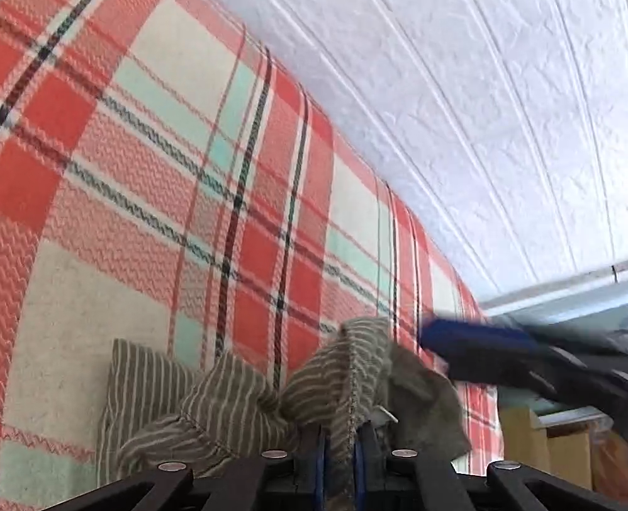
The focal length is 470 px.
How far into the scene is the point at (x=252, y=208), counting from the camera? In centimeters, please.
29.5 cm
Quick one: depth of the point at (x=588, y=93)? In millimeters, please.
438 mm
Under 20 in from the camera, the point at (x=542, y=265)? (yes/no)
No
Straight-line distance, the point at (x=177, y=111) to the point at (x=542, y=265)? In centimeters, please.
65.7 cm
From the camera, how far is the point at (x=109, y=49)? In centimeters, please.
22.6 cm
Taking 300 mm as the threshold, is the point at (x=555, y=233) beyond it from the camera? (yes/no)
Yes
